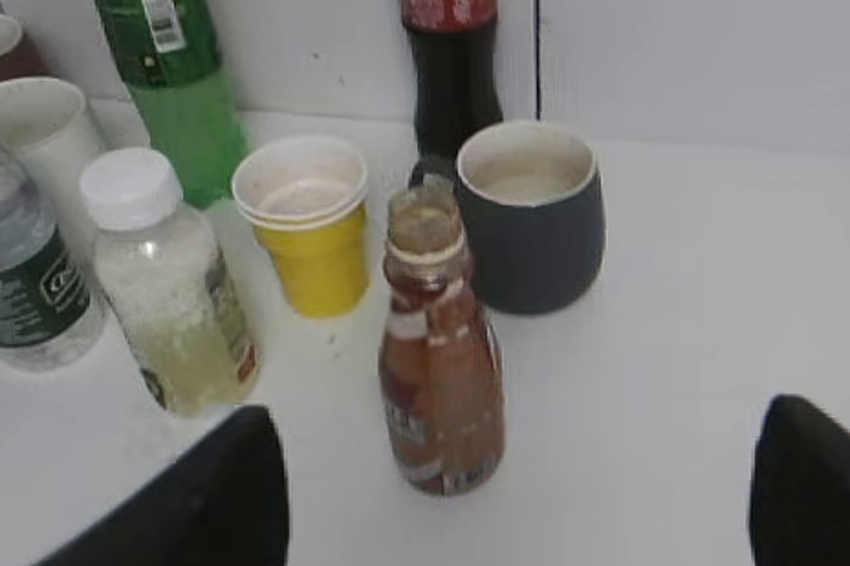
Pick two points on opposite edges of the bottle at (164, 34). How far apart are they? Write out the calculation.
True span ≈ 5.5 cm
Edge pixels: (114, 52), (209, 19)
Span in pixels = sqrt((209 - 114)^2 + (52 - 19)^2) = 101 px
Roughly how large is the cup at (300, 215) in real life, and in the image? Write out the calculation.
True span ≈ 10.0 cm
Edge pixels: (300, 138), (300, 314)
Span in pixels = 314 - 138 = 176 px
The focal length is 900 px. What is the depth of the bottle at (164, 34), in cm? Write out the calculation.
Distance = focal length * true span / span in pixels = 900 * 5.5 / 101 = 49.0 cm
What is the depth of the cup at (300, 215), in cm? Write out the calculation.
Distance = focal length * true span / span in pixels = 900 * 10.0 / 176 = 51.1 cm
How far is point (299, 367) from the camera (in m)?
0.495
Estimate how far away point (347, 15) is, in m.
0.606
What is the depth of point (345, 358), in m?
0.498
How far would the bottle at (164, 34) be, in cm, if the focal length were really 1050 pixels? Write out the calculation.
Distance = focal length * true span / span in pixels = 1050 * 5.5 / 101 = 57.2 cm
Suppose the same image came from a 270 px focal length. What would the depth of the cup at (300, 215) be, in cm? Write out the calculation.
Distance = focal length * true span / span in pixels = 270 * 10.0 / 176 = 15.3 cm
